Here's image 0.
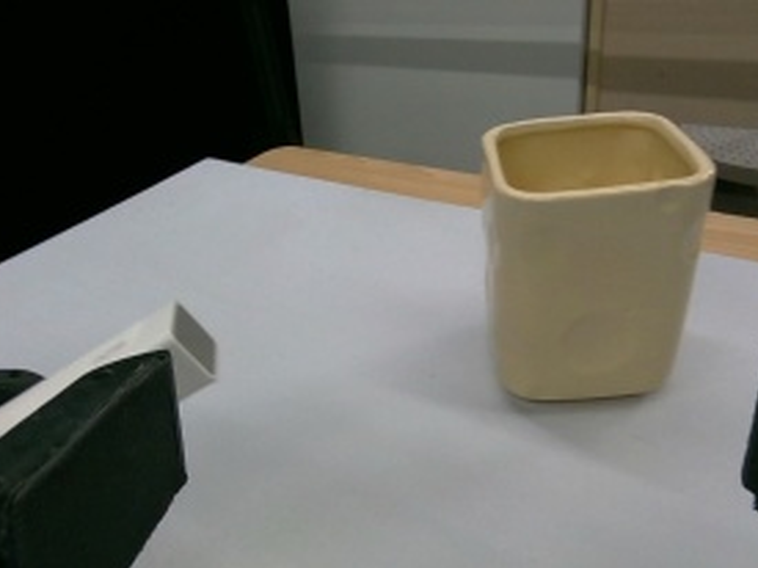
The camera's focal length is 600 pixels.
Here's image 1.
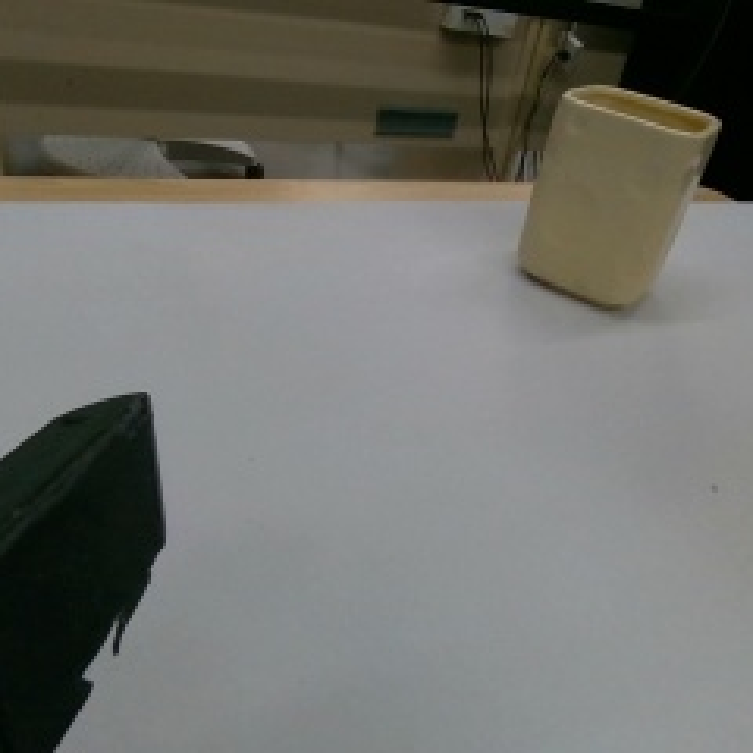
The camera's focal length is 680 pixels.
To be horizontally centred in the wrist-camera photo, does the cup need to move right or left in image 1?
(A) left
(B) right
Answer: (A) left
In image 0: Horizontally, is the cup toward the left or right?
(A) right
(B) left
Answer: (A) right
